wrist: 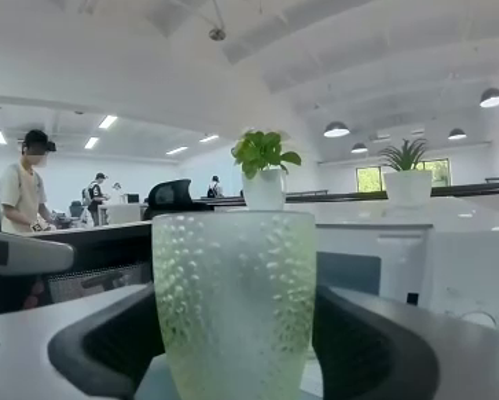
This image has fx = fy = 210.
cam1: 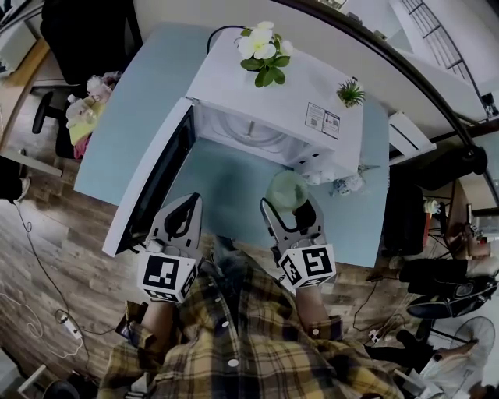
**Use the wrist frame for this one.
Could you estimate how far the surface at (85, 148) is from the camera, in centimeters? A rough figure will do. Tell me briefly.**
About 461 cm from the camera.

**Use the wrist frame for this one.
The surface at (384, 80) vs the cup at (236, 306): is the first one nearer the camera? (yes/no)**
No.

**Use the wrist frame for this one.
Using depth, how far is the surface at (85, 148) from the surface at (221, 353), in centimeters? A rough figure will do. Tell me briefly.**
Roughly 650 cm in a straight line.

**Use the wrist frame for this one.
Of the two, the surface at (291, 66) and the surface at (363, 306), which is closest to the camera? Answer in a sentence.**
Pretty sure it's the surface at (363, 306).

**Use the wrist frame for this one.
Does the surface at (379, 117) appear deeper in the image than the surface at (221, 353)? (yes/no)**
Yes.

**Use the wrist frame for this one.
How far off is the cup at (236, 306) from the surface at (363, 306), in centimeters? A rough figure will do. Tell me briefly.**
Just about 4 cm.

